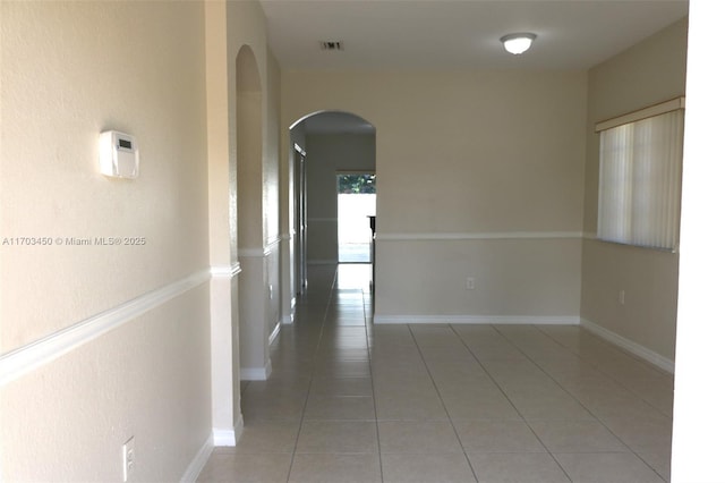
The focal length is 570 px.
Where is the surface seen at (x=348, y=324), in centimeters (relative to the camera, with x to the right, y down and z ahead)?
(-15, 85, 582)

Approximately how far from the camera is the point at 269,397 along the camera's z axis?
11.9 ft

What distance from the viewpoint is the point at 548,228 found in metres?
5.79

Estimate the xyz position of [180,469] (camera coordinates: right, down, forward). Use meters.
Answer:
(-0.76, 0.95, 2.36)

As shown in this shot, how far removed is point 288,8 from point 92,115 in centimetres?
265

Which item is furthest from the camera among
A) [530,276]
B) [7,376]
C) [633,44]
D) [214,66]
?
[530,276]

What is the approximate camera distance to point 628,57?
4.84m

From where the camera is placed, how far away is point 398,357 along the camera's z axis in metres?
4.57

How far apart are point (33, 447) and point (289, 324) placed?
4.56 metres

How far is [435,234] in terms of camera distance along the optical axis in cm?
581

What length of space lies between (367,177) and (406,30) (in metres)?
7.96

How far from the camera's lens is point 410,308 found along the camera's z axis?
231 inches

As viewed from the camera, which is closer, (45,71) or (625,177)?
(45,71)

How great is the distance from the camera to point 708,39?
2.53 feet

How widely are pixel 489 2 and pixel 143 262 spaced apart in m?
2.95

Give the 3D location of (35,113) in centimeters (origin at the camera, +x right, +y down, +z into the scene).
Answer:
(-72, -28, 124)

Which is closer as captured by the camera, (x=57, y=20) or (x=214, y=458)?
(x=57, y=20)

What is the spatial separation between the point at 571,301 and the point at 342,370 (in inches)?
112

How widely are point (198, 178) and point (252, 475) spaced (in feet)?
4.50

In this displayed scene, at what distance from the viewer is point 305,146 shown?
35.4 feet

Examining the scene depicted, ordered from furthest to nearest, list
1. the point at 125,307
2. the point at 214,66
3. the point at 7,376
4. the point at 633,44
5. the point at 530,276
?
the point at 530,276 > the point at 633,44 > the point at 214,66 > the point at 125,307 > the point at 7,376

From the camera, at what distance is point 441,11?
3.94m

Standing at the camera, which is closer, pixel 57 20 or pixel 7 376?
pixel 7 376
